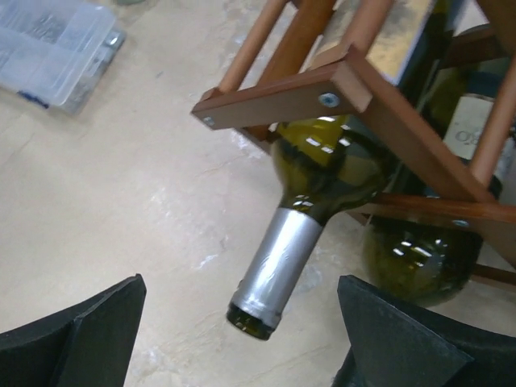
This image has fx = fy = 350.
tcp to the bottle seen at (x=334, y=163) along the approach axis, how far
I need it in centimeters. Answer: 6.4 centimeters
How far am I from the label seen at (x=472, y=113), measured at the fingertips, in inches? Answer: 7.9 inches
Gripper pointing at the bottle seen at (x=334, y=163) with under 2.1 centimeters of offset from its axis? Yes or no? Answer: no
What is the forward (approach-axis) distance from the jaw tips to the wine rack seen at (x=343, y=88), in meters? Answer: 0.035 meters
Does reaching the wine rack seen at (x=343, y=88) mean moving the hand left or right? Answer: right
